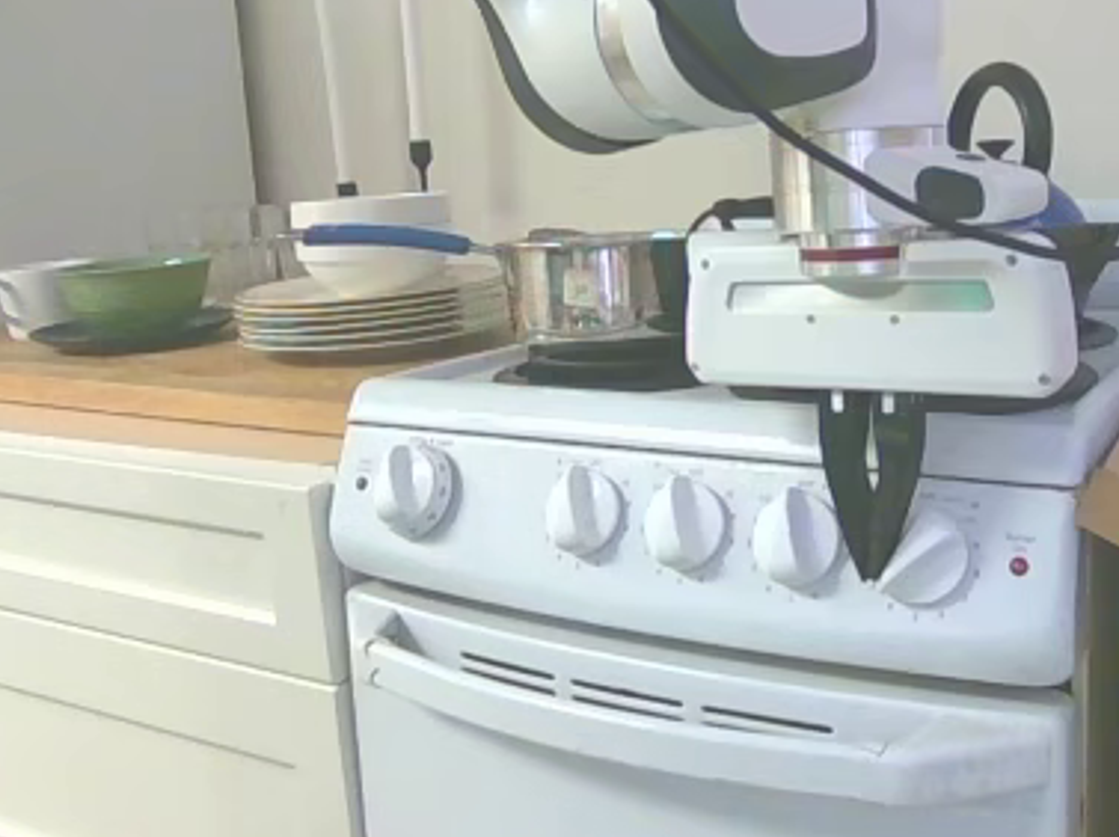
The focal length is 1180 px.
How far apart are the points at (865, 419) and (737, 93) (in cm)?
18.7
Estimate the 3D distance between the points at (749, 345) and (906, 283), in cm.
9.3
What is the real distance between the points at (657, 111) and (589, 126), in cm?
5.9
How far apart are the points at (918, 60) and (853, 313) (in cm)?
12.2
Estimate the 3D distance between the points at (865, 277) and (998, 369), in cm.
7.8
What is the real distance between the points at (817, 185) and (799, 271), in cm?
5.6
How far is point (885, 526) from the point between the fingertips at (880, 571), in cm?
3.1
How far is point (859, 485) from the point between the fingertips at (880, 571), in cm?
4.9
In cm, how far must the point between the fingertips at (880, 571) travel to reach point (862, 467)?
5.6
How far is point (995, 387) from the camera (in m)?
0.53
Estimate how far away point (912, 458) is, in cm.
58.3
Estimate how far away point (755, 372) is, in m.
0.60
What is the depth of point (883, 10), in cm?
52.5
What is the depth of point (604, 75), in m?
0.51
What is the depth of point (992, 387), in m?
0.53
